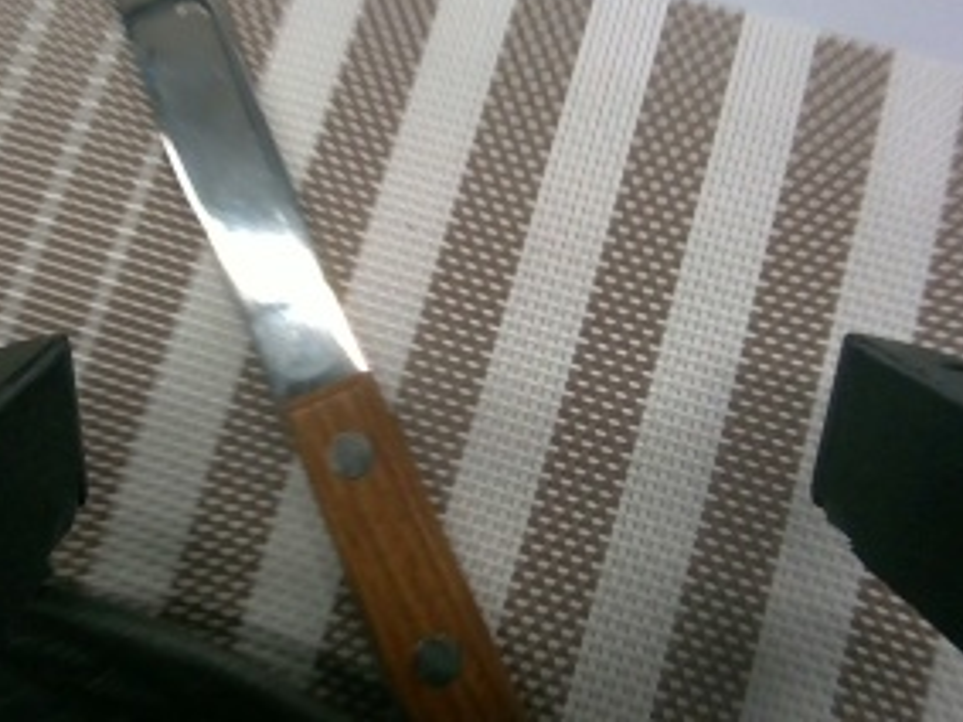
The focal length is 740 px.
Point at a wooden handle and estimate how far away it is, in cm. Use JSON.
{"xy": [450, 679], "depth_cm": 9.0}
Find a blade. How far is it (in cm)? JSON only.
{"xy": [226, 158], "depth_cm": 11.2}
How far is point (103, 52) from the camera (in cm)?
11.5
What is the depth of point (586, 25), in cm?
11.3
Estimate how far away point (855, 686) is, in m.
0.098
